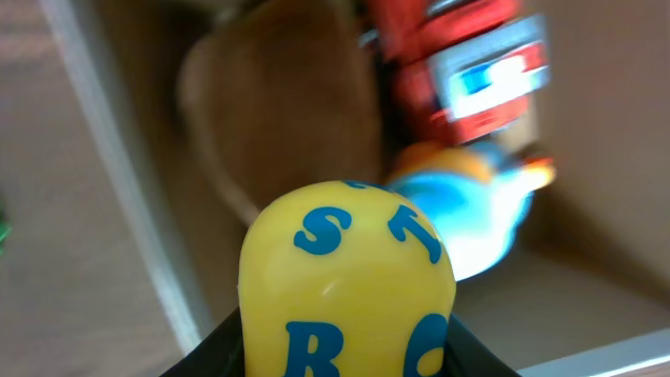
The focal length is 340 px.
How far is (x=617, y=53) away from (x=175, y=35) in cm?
19.4

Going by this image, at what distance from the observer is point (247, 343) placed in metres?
0.07

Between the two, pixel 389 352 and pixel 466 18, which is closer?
pixel 389 352

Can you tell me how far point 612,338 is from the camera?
13.5 cm

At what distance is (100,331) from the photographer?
0.709 feet

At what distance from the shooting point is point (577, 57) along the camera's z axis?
0.507 ft

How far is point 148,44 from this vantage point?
131mm

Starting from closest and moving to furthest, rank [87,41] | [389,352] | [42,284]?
[389,352] → [87,41] → [42,284]

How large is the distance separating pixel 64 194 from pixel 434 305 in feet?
0.72

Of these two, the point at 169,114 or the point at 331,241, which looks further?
the point at 169,114

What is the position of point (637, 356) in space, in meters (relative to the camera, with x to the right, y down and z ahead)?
(0.113, 0.063, 0.126)

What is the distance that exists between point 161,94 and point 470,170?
121mm

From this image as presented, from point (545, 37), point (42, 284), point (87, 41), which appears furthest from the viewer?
point (42, 284)

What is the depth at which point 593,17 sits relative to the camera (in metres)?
0.14

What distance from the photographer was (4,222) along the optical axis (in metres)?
0.20

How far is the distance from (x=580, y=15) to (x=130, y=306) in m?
0.29

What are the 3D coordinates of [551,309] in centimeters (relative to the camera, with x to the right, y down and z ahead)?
(10.2, 5.7, 15.9)

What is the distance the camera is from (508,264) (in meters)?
0.20

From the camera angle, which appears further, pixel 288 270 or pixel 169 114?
pixel 169 114

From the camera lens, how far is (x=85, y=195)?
198 mm

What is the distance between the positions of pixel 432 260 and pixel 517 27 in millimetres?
104

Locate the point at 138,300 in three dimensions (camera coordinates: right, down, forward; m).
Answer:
(-0.123, 0.070, 0.214)

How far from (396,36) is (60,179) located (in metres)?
0.20
